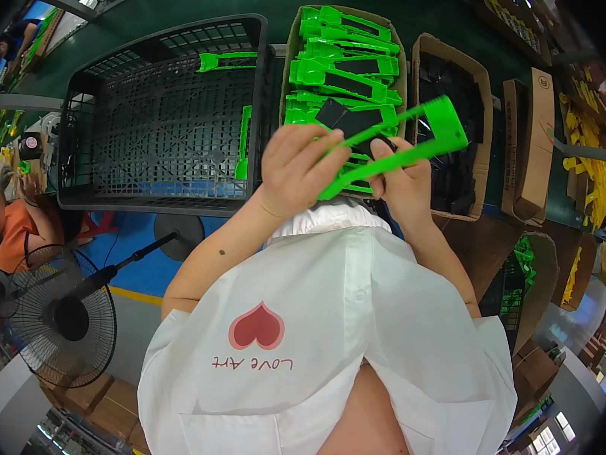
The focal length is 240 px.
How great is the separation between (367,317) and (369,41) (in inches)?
19.42

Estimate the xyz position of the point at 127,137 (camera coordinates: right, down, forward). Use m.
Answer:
(-0.475, -0.255, 0.476)

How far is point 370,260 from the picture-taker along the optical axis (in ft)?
0.720

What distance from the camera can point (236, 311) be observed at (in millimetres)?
205

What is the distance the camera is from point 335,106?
225 millimetres

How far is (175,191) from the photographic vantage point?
0.505m

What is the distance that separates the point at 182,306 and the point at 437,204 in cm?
53.4

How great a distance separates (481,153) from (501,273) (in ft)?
1.305

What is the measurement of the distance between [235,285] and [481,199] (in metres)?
0.568

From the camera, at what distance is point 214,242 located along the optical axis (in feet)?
0.955

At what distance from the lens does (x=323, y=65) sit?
0.339m

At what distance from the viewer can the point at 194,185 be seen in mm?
505

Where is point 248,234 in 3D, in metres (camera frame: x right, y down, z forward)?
(-0.066, 0.008, 0.277)

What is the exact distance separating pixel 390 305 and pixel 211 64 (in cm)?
59.5

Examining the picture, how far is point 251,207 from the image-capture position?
0.919ft

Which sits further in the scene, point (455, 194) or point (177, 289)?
point (455, 194)

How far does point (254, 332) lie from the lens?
17.9 centimetres

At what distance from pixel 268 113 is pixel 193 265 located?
0.357 meters

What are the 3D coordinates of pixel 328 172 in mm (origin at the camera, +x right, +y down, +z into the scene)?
(23, -48, 201)
